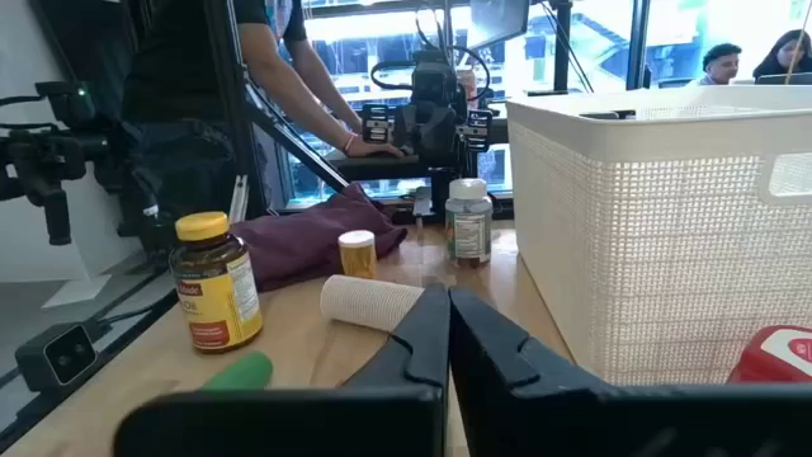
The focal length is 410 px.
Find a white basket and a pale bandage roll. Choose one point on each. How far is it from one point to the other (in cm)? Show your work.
White basket: pixel (664, 201), depth ≈ 26.0 cm
Pale bandage roll: pixel (364, 302), depth ≈ 43.7 cm
Gap across the image ≈ 23.2 cm
Depth gap = 43.7 − 26.0 = 17.7 cm
Straight-line distance = √(gap across the image² + depth gap²) = √(23.2² + 17.7²) = 29.2 cm
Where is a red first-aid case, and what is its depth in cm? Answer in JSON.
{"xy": [777, 356], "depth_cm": 24.0}
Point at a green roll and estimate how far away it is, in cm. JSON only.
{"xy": [246, 376], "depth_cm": 34.9}
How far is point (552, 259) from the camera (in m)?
0.416
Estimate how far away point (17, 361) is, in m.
0.351
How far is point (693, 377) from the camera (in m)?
0.316
